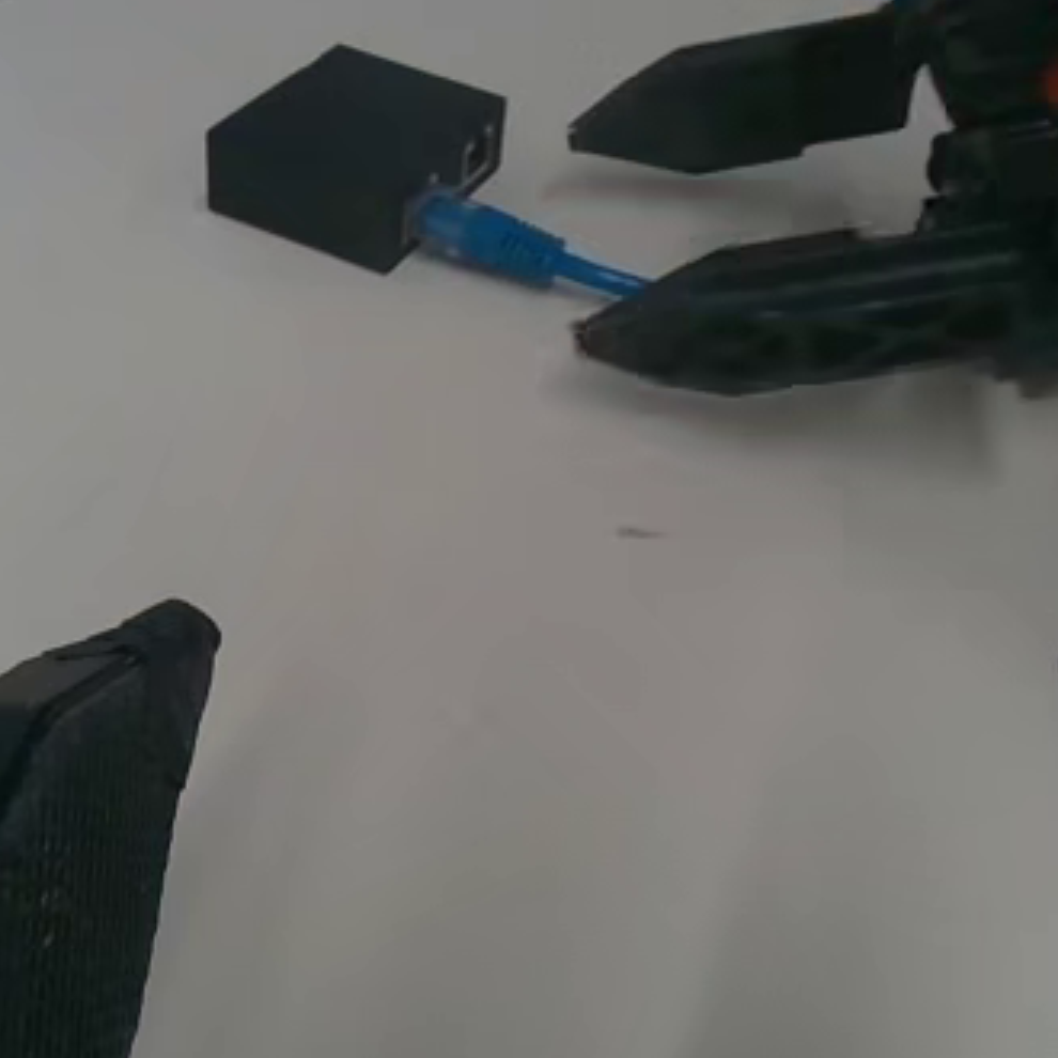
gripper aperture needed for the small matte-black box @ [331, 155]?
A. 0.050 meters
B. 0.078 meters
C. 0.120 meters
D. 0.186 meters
A
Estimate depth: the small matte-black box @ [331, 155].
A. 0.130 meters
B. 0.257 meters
B
